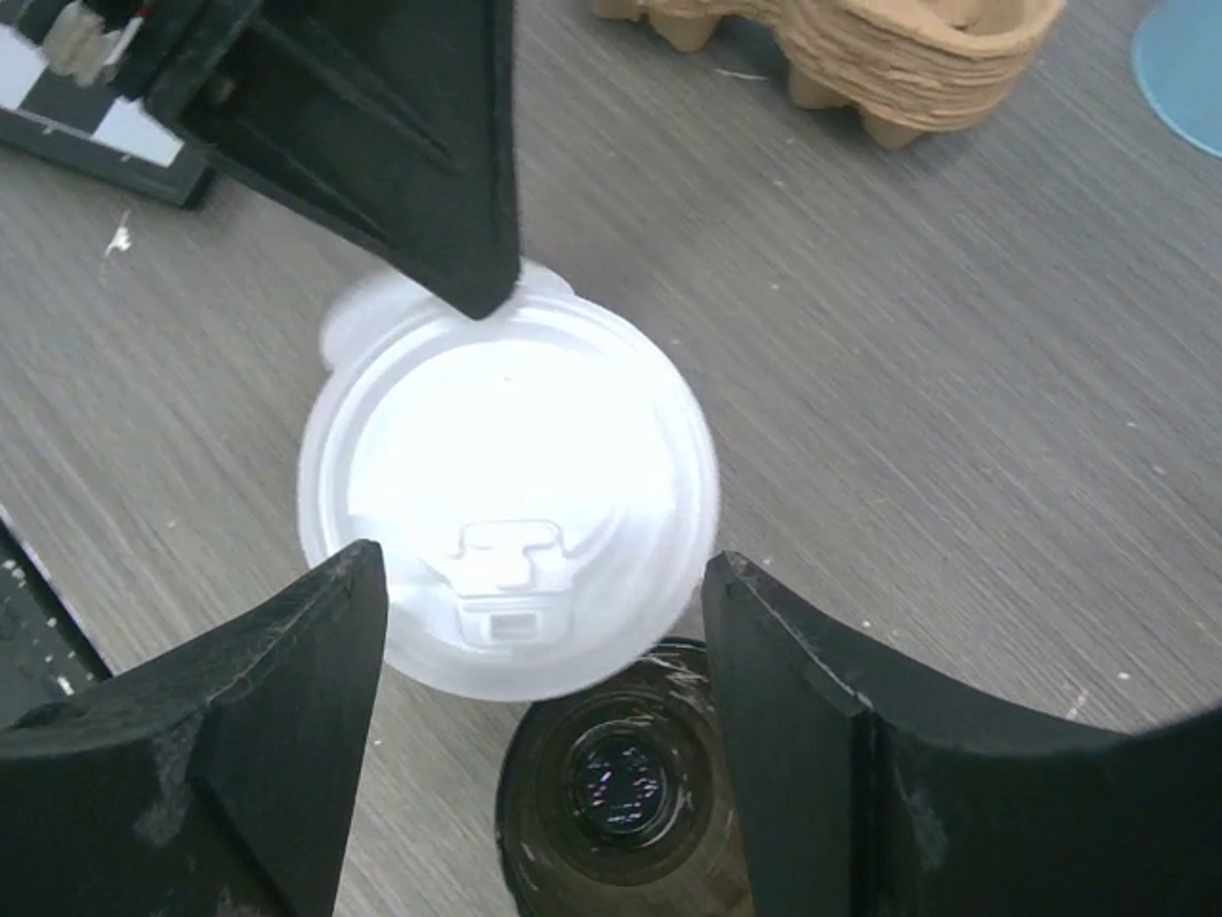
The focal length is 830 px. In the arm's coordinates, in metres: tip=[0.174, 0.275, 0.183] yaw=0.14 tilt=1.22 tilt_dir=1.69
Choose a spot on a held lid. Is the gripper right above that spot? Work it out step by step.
Held lid: at (508, 488)
Spot straight below the gripper: (537, 602)
Gap right in the picture: about -0.007 m
Gap up in the picture: about 0.025 m
Picture right, in the arm's axes = (cos(yaw), sin(yaw)) = (cos(0.14), sin(0.14)) = (0.990, 0.140)
Picture up, in the arm's axes = (-sin(yaw), cos(yaw)) = (-0.140, 0.990)
Move = gap right * picture right + gap up * picture up = -0.007 * (0.990, 0.140) + 0.025 * (-0.140, 0.990) = (-0.010, 0.024) m
Goal = tip + move = (0.174, 0.275) + (-0.010, 0.024) = (0.164, 0.299) m
Length of the move = sqrt((-0.010)^2 + 0.024^2) = 0.026 m
Lined up (within 0.02 m)? 0.026 >= 0.02, so no
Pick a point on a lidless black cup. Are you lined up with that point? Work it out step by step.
Lidless black cup: at (629, 786)
Spot straight below the gripper: (537, 602)
Gap right in the picture: about 0.037 m
Gap up in the picture: about -0.041 m
Picture right, in the arm's axes = (cos(yaw), sin(yaw)) = (cos(0.14), sin(0.14)) = (0.990, 0.140)
Picture up, in the arm's axes = (-sin(yaw), cos(yaw)) = (-0.140, 0.990)
Move = gap right * picture right + gap up * picture up = 0.037 * (0.990, 0.140) + (-0.041) * (-0.140, 0.990) = (0.042, -0.035) m
Goal = tip + move = (0.174, 0.275) + (0.042, -0.035) = (0.216, 0.240) m
Length of the move = sqrt(0.042^2 + (-0.035)^2) = 0.055 m
Lined up (within 0.02 m)? 0.055 >= 0.02, so no
